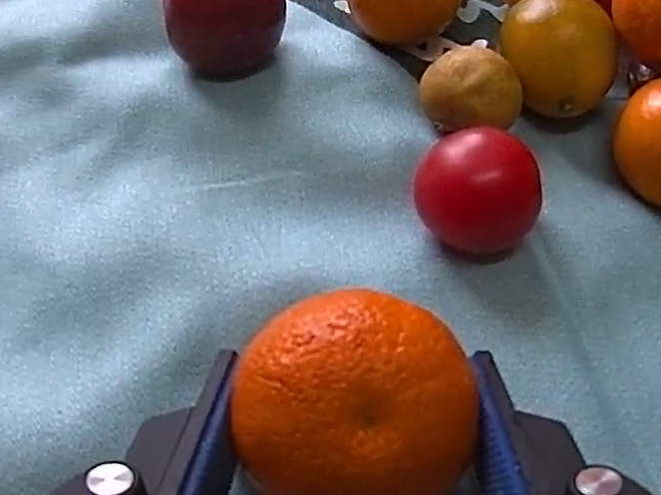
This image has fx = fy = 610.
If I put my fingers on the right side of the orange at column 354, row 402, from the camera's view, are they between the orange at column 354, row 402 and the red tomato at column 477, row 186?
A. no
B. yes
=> B
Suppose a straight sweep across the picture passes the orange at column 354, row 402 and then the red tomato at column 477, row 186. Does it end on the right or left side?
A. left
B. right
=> B
